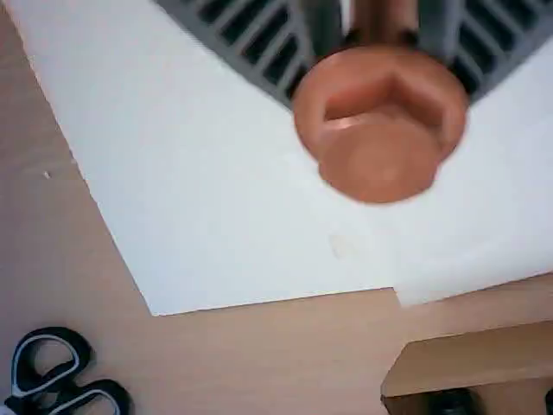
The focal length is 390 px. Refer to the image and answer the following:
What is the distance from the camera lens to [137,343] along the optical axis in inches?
10.83

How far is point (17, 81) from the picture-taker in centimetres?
26.3

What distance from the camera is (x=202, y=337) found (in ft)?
0.883

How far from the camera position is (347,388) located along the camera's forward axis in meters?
0.255

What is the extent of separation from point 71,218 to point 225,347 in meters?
0.137

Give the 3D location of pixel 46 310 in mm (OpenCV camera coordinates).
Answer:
(-150, 74, 269)

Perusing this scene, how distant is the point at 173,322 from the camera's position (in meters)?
0.271

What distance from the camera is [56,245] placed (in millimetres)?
272

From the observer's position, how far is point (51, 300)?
271 mm

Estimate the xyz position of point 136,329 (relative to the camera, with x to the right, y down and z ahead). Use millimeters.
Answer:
(-91, 89, 275)

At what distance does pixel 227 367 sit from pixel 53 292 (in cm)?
13.0

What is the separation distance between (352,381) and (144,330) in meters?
0.143

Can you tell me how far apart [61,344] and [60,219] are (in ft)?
0.278

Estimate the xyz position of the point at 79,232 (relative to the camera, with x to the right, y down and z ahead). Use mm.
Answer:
(-129, 20, 271)

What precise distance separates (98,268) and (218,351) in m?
0.100

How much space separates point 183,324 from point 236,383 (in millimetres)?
53

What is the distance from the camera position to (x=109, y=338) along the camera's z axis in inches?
10.88

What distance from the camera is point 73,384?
26.1 cm
